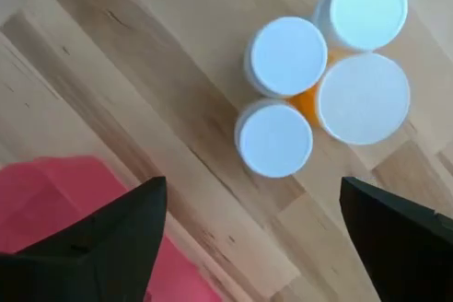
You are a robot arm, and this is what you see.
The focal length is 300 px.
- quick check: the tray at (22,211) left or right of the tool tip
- left
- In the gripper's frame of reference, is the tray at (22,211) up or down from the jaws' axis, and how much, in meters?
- down: 0.075 meters
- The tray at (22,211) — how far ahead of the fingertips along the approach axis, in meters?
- 0.092 meters
